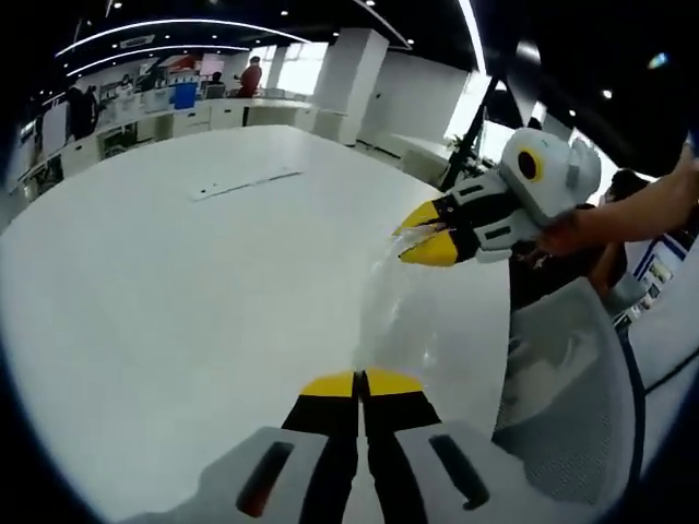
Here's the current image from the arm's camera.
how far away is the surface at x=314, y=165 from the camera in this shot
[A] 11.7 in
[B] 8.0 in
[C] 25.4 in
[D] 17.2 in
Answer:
[C]
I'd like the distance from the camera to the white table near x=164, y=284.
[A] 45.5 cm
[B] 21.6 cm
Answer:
[B]
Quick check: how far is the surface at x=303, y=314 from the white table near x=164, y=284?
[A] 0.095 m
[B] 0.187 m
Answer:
[B]
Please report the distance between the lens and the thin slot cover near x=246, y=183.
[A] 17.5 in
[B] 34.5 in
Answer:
[A]
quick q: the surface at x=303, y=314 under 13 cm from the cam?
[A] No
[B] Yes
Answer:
[A]
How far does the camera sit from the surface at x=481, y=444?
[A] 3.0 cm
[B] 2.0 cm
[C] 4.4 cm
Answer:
[C]
